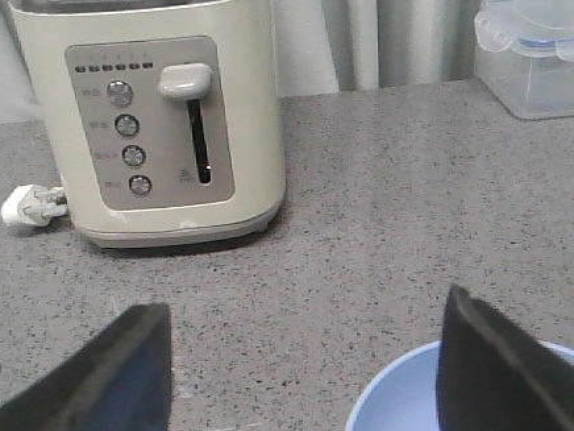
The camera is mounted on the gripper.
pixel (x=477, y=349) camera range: 9.9 cm
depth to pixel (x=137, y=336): 9.9 cm
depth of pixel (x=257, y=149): 40.9 cm
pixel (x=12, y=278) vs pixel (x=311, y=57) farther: pixel (x=311, y=57)
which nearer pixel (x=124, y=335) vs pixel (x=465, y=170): pixel (x=124, y=335)
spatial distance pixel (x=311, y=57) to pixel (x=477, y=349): 56.4 cm
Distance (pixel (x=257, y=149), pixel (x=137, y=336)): 31.6 cm
